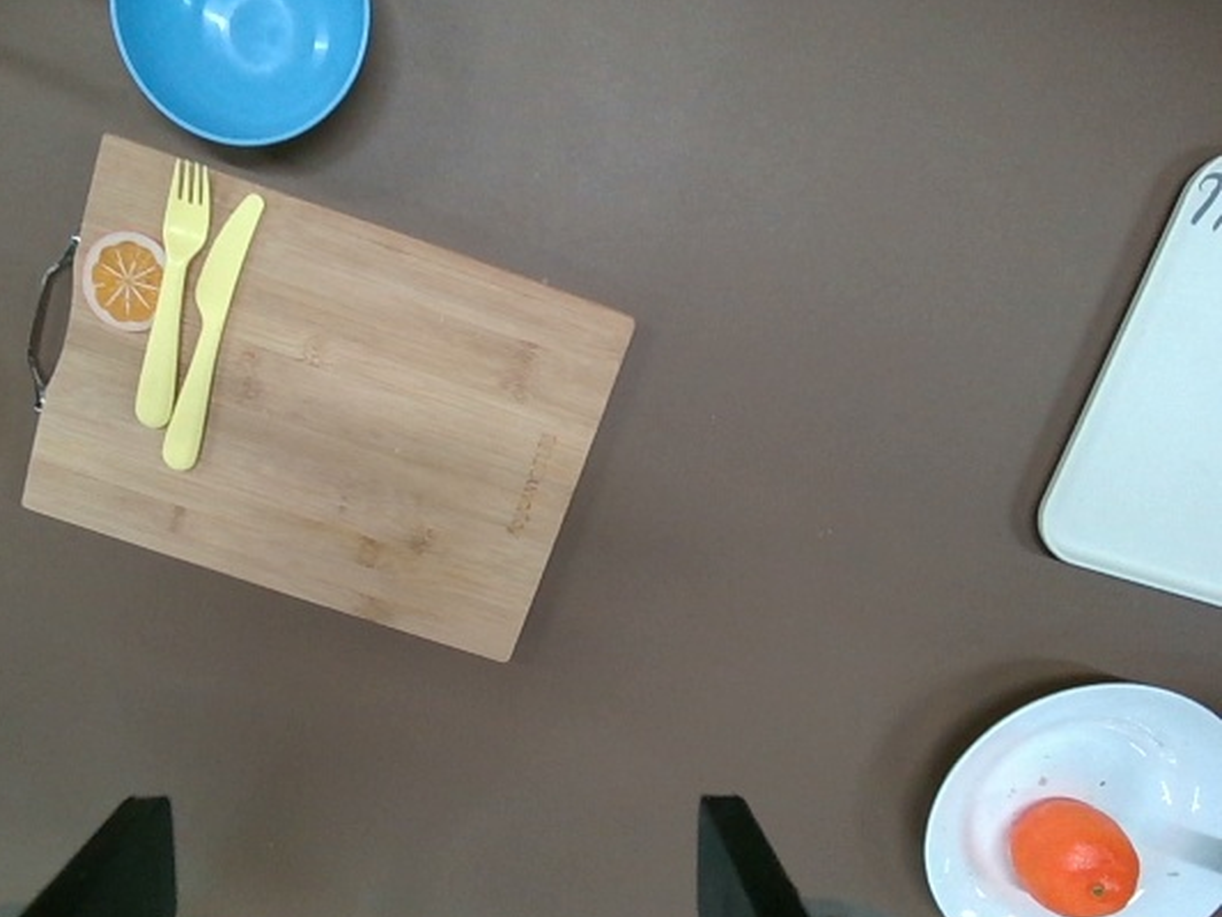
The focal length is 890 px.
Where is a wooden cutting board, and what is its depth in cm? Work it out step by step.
Pixel: (375, 426)
Edges: (71, 318), (568, 497)
Size in the image = sqrt((568 - 71)**2 + (497 - 318)**2) = 528 px
Physical size ~ 32.2 cm
Depth = focal length * physical size / size in the image = 890 * 32.2 / 528 = 54.3 cm
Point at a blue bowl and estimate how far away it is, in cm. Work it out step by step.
Pixel: (240, 21)
Edges: (113, 32), (368, 32)
Size in the image = 368 - 113 = 255 px
Physical size ~ 13.3 cm
Depth = focal length * physical size / size in the image = 890 * 13.3 / 255 = 46.4 cm
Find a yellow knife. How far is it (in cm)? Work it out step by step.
Pixel: (214, 332)
Edges: (172, 466), (241, 202)
Size in the image = sqrt((241 - 172)**2 + (466 - 202)**2) = 273 px
Physical size ~ 16.6 cm
Depth = focal length * physical size / size in the image = 890 * 16.6 / 273 = 54.1 cm
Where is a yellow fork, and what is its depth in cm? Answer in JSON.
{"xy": [171, 293], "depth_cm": 52.6}
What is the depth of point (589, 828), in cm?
63.1
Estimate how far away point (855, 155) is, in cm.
52.6
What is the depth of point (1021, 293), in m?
0.544
